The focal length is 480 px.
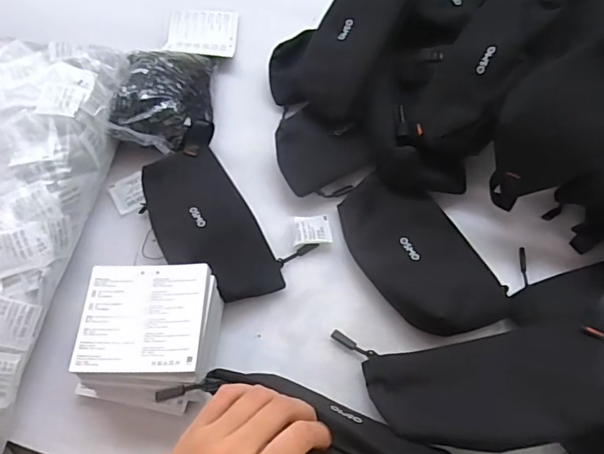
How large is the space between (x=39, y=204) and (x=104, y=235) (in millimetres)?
74

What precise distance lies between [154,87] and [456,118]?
31.9 centimetres

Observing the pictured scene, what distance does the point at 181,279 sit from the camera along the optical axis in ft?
1.351

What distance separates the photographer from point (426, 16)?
553 mm

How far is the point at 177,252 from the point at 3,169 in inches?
7.06

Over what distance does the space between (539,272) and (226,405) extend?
1.067 ft

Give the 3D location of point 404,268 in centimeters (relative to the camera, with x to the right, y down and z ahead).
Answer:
(9.6, 3.9, 45.3)

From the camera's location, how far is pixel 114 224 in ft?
1.695

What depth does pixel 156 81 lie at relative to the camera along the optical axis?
532mm

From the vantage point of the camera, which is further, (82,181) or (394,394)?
(82,181)

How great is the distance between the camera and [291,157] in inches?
20.21

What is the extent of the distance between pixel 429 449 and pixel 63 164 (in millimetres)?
411

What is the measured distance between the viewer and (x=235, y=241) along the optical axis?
476 millimetres

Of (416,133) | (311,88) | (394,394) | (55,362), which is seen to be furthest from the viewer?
(311,88)

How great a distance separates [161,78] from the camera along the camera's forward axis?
0.537 metres

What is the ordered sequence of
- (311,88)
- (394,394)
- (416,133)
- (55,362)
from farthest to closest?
(311,88), (416,133), (55,362), (394,394)

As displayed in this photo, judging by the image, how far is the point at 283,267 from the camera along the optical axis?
1.583 feet

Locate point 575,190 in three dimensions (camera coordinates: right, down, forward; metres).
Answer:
(0.265, -0.035, 0.470)

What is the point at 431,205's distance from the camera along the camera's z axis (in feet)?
1.610

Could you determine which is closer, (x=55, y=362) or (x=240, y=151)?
(x=55, y=362)

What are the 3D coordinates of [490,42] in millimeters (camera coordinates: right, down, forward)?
(179, -176, 462)

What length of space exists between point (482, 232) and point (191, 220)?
29.0 centimetres

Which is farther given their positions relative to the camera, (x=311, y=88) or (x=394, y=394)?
(x=311, y=88)
